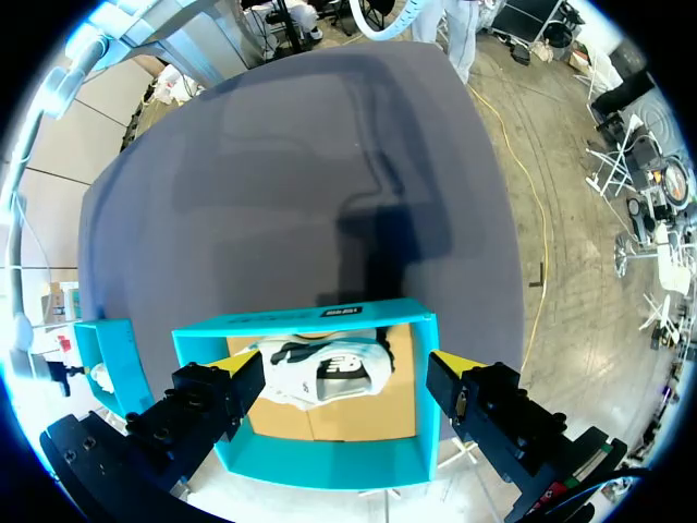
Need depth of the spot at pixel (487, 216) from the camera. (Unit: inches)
14.2 inches
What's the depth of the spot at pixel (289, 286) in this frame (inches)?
15.5 inches
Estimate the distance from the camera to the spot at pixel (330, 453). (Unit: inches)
13.3 inches
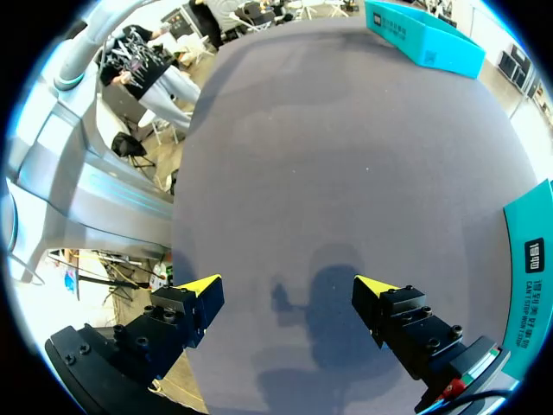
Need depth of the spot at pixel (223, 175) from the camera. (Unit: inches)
12.0 inches
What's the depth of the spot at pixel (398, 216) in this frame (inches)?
8.4 inches
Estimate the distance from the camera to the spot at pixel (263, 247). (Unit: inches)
9.9 inches
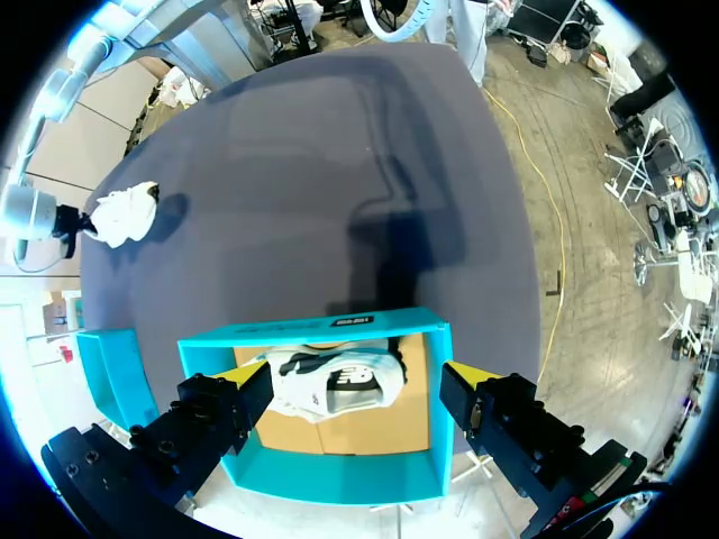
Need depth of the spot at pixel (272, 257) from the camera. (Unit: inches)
15.8 inches
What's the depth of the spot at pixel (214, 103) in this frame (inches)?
17.0 inches
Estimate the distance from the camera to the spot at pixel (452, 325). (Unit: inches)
14.5 inches
